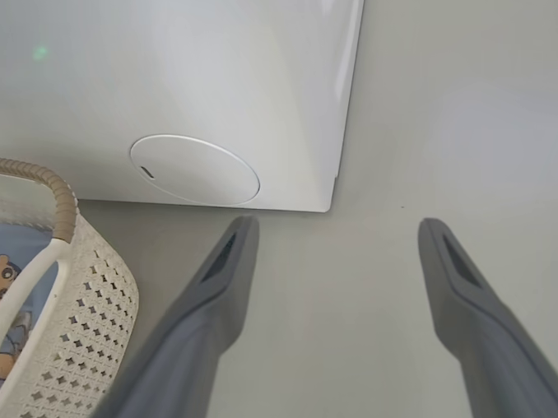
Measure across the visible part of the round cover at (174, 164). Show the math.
Physical span ~ 10.3 cm
Opposite edges: (130, 149), (258, 192)
Apparent span = sqrt((258 - 130)**2 + (192 - 149)**2) = 135 px
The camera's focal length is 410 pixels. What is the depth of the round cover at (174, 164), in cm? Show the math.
Distance from the camera = focal length * physical span / apparent span = 410 * 10.3 / 135 = 31.3 cm
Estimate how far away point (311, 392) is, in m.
0.296
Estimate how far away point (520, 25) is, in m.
0.505
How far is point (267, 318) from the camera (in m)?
0.332
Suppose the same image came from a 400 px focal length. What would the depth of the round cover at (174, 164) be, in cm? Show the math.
Distance from the camera = focal length * physical span / apparent span = 400 * 10.3 / 135 = 30.5 cm
